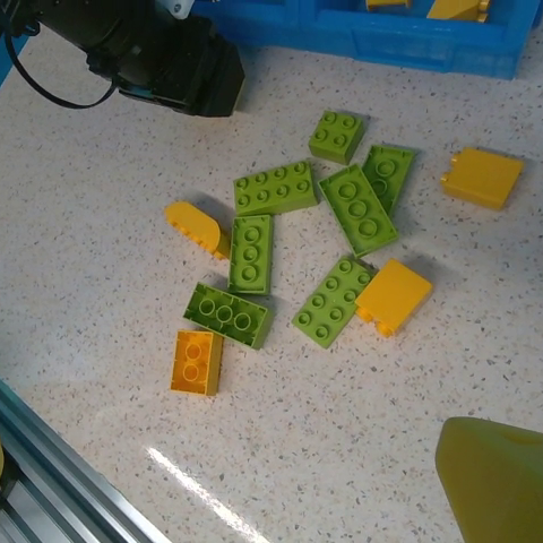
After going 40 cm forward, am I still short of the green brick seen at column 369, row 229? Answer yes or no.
No.
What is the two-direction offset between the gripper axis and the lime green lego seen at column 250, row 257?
2.9 cm to the right, 7.3 cm down.
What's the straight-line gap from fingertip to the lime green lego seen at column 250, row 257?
~27.2 cm.
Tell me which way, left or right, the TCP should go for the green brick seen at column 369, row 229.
Right.
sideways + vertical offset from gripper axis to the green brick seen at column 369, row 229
10.9 cm to the right, 3.6 cm down.
